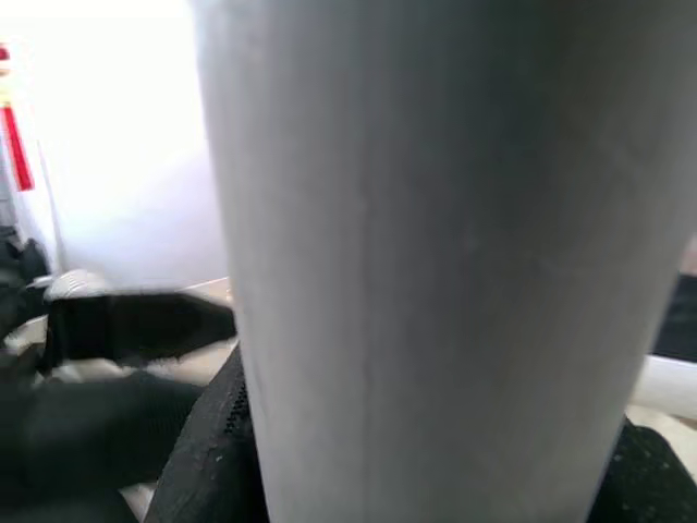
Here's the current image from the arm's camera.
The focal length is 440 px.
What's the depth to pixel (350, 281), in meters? Approximately 0.051 m
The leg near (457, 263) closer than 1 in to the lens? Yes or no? No
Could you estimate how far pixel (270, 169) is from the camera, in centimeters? Approximately 5.1 cm
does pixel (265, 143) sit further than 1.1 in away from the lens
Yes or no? Yes
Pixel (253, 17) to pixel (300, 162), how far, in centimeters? Approximately 1.6 cm
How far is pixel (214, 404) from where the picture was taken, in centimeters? Approximately 6.7 cm
